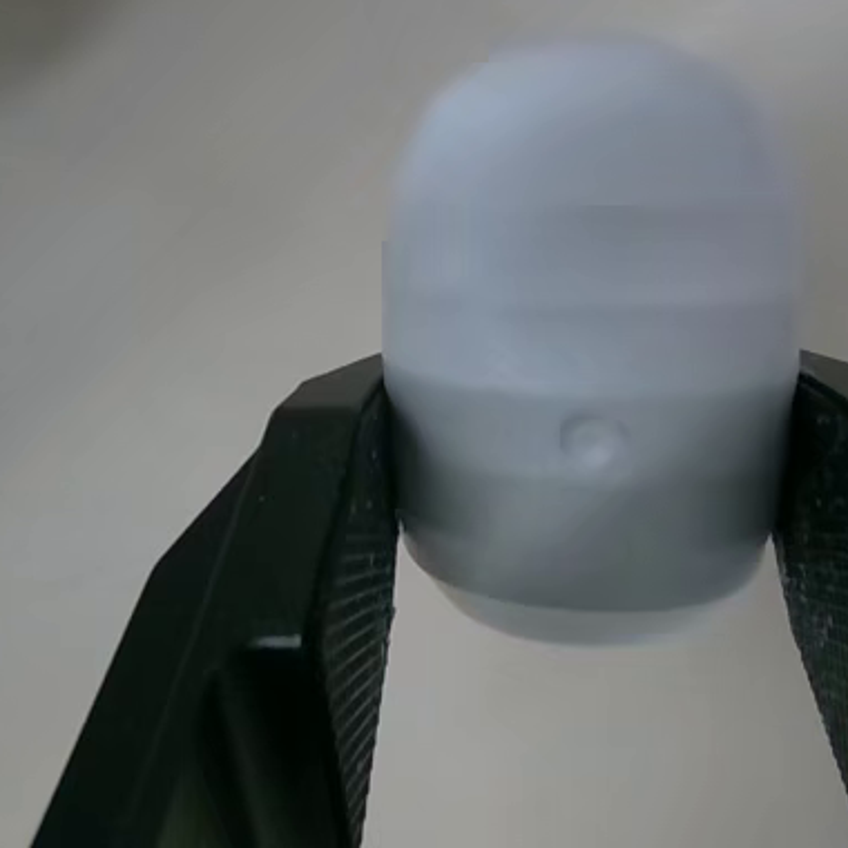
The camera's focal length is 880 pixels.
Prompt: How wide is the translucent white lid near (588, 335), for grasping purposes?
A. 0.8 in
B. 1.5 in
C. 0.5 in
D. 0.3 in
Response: B

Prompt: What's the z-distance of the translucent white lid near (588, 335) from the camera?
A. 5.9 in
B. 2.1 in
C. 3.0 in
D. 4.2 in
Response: C

